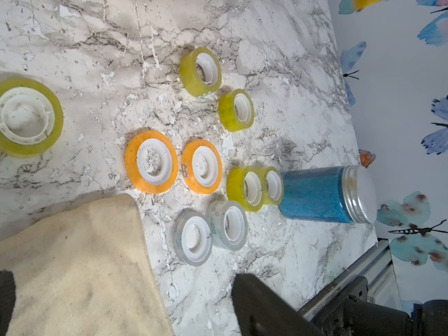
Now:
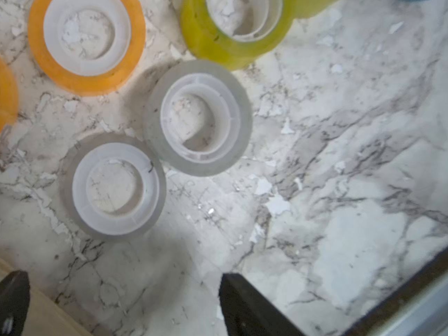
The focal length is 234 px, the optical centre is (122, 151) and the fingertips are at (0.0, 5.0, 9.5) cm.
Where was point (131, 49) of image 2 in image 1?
[215, 182]
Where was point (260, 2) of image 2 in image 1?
[253, 191]
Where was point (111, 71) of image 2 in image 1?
[207, 187]
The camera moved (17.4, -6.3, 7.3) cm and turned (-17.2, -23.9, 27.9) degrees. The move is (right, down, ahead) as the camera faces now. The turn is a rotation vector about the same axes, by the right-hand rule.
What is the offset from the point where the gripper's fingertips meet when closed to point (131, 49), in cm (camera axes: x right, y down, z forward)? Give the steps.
In image 1: (215, 182)
Lens distortion: small
Corrected for the turn = (215, 182) rotated by (17.2, 23.9, -27.9) degrees = (350, 15)
Disparity in x = 350 − 131 = 219 px
Pixels from centre = 350 − 122 = 228 px
Depth = (focal length × move right − pixels from centre × move ahead) ÷ disparity = (234 × 17.4 − 228 × 7.3) ÷ 219 = (4071.6 − 1664.4) ÷ 219 = 2407.2 ÷ 219 = 11.0 cm
Right of the camera ≈ 0.4 cm
Down from the camera ≈ -4.5 cm
Offset = (right, down, depth) − fingertips = (0.4, -4.5, 11.0) − (0.0, 5.0, 9.5) = (0.4, -9.5, 1.5) cm
Between the fingers? no
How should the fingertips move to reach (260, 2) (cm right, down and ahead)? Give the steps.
In image 1: (253, 191)
Lens distortion: small
Corrected for the turn = (253, 191) rotated by (17.2, 23.9, -27.9) degrees = (428, -9)
Disparity in x = 428 − 260 = 168 px
Pixels from centre = 428 − 122 = 306 px
Depth = (focal length × move right − pixels from centre × move ahead) ÷ disparity = (234 × 17.4 − 306 × 7.3) ÷ 168 = (4071.6 − 2233.8) ÷ 168 = 1837.8 ÷ 168 = 10.9 cm
Right of the camera ≈ 6.4 cm
Down from the camera ≈ -6.5 cm
Offset = (right, down, depth) − fingertips = (6.4, -6.5, 10.9) − (0.0, 5.0, 9.5) = (6.4, -11.5, 1.4) cm
Between the fingers? no
